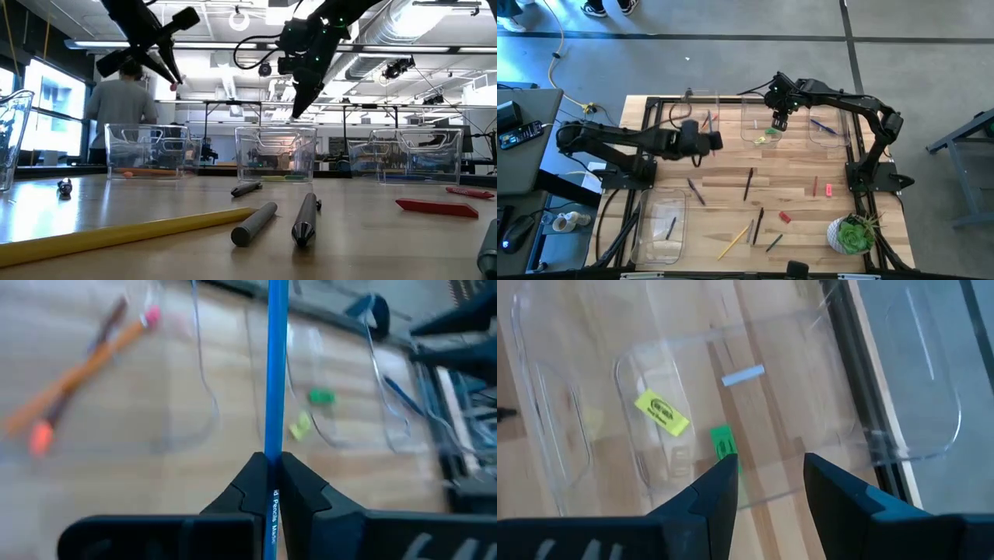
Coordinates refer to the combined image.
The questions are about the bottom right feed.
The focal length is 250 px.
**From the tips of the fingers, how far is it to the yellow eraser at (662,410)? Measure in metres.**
0.163 m

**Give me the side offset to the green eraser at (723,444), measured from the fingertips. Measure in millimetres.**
37 mm left

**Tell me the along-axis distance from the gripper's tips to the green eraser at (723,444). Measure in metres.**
0.125 m

